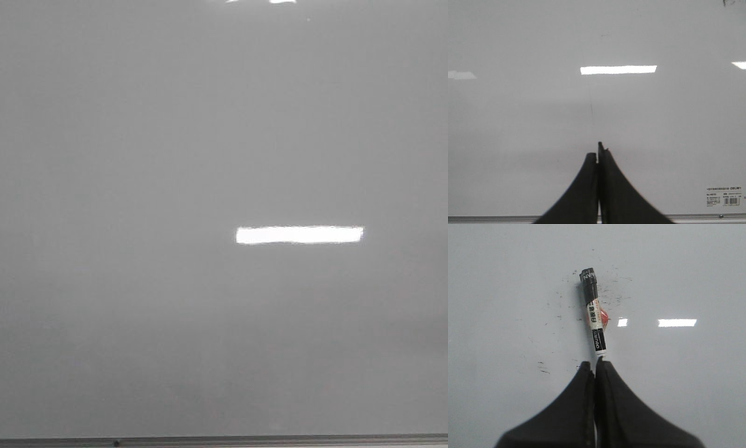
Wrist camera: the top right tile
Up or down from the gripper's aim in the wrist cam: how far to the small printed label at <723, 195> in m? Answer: down: 0.159 meters
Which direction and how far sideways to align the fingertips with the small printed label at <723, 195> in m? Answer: right: 0.175 meters
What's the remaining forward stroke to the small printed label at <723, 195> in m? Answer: 0.163 meters
